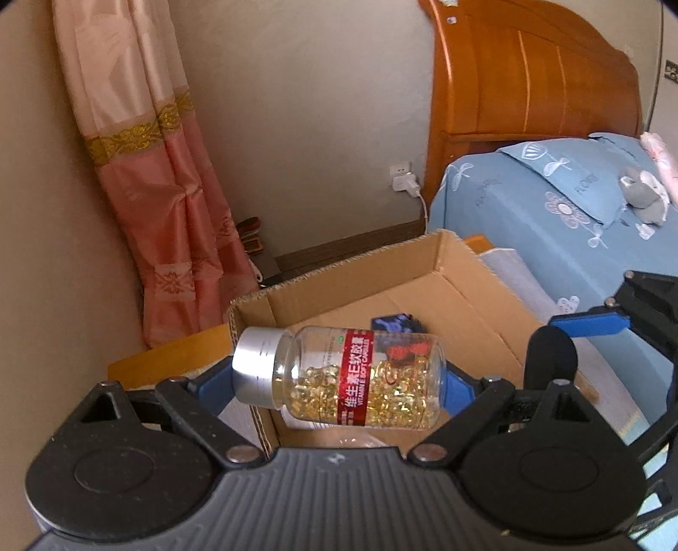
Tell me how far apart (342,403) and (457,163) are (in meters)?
0.92

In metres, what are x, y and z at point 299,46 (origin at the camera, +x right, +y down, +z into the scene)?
(-0.106, -0.622, 0.697)

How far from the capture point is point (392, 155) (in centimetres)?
104.6

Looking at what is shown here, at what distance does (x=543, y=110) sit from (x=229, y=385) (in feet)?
4.22

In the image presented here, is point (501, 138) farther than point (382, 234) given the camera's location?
No

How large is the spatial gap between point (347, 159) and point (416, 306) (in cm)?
77.1

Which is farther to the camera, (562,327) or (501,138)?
(501,138)

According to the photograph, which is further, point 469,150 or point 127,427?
point 469,150

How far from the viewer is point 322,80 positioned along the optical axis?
0.79 meters

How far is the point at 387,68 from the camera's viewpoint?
2.678 feet

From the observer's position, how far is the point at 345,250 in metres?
1.23

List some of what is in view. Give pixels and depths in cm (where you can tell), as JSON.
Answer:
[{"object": "open cardboard box", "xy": [476, 314], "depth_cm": 32.9}, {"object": "clear capsule bottle", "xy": [357, 375]}, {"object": "wooden headboard", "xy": [531, 79], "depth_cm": 80.1}, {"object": "pink curtain", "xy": [156, 178], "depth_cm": 49.6}, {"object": "charger", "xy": [404, 180], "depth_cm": 108.9}, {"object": "blue sheet", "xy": [553, 220], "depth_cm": 66.3}]

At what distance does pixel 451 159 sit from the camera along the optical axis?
0.90 m

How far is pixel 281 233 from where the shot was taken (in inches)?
43.04

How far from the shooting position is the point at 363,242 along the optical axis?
49.07 inches

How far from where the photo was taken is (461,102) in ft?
2.54

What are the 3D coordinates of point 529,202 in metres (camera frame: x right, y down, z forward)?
(0.503, -0.197, 0.719)

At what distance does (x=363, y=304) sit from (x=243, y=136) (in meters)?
0.70
